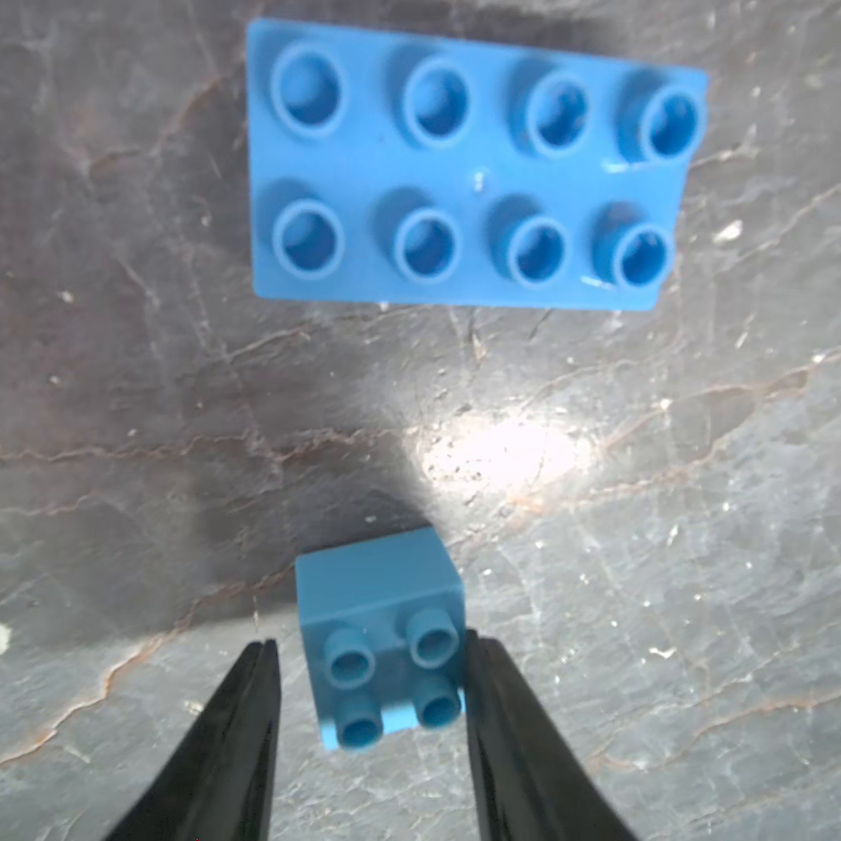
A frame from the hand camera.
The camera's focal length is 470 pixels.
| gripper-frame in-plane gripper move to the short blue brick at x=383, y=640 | right by 0.4 cm; up by 1.2 cm |
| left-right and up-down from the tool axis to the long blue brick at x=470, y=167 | right by 1.5 cm; up by 8.7 cm |
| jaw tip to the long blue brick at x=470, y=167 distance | 8.8 cm |
